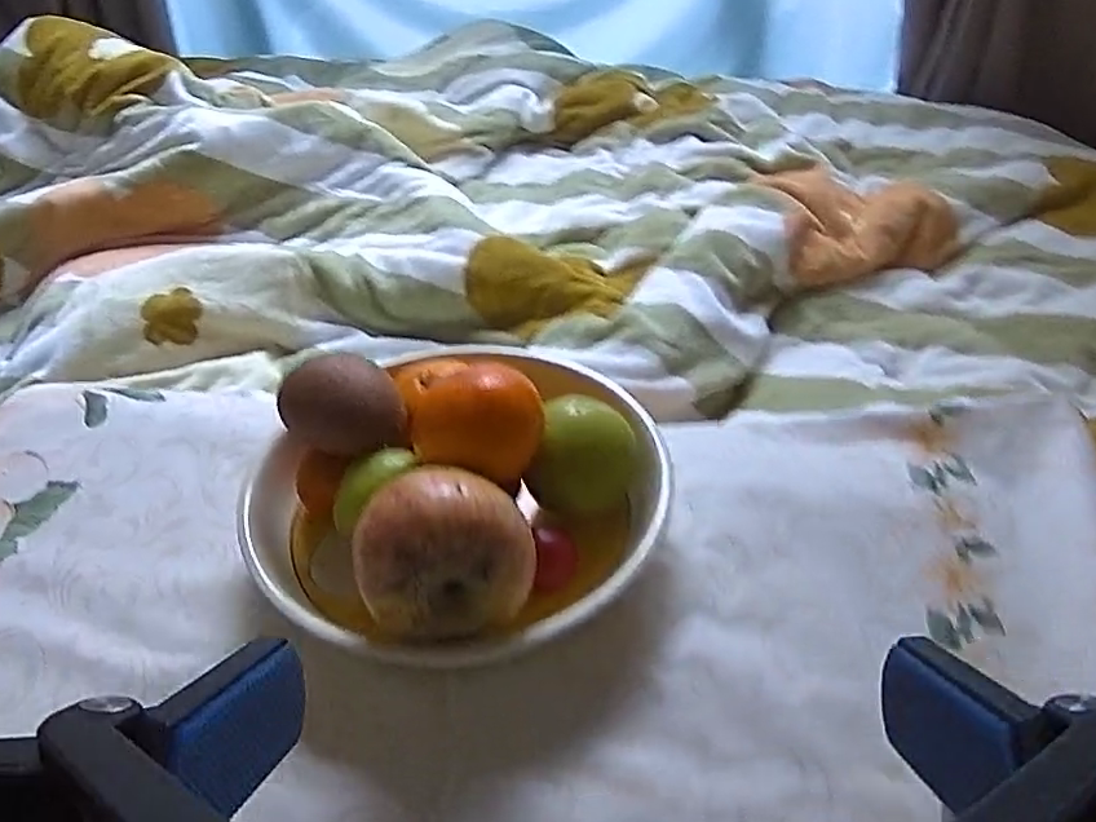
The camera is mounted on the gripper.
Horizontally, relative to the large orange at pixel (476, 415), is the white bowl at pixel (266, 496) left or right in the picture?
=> left
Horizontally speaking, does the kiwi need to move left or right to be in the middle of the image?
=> right
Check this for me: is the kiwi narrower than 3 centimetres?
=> no
